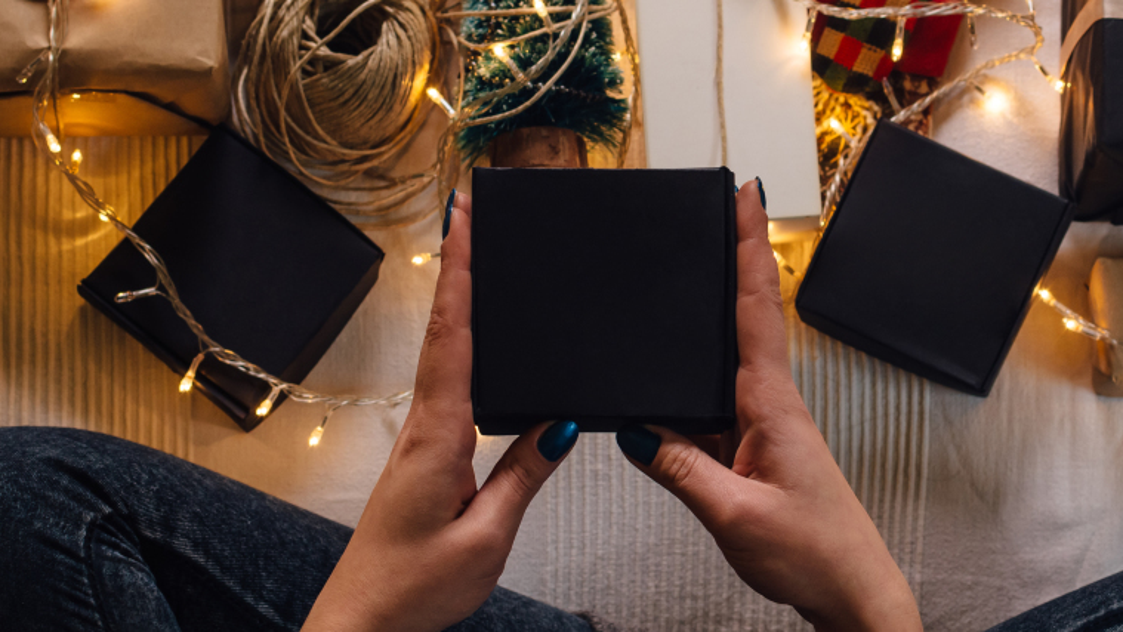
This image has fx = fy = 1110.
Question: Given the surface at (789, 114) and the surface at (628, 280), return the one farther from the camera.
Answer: The surface at (789, 114).

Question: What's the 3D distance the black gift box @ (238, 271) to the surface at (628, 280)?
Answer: 8.9 in.

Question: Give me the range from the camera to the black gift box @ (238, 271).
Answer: 20.6 in.

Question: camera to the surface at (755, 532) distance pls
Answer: 15.5 in.

